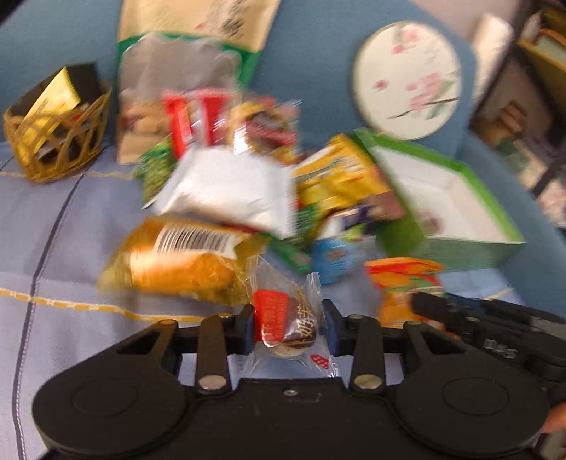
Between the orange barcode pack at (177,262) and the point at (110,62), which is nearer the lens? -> The orange barcode pack at (177,262) is nearer the lens.
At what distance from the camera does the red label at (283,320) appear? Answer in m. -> Around 0.126 meters.
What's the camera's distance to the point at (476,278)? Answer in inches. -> Looks like 12.6 inches.
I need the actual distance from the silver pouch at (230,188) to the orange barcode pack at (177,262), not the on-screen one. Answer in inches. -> Best guess: 2.4 inches.
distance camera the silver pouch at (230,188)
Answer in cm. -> 17.3 centimeters.
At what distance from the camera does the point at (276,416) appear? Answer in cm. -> Approximately 4.9 centimeters.
